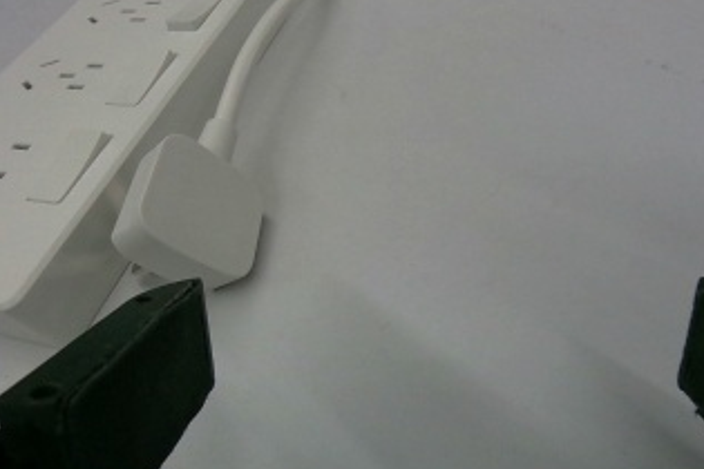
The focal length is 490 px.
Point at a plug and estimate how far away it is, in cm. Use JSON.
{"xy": [188, 226], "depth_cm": 13.0}
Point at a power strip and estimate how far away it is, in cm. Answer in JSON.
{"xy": [112, 85], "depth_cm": 17.5}
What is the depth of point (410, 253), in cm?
14.5
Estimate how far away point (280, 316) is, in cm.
13.9
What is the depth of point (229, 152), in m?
0.15
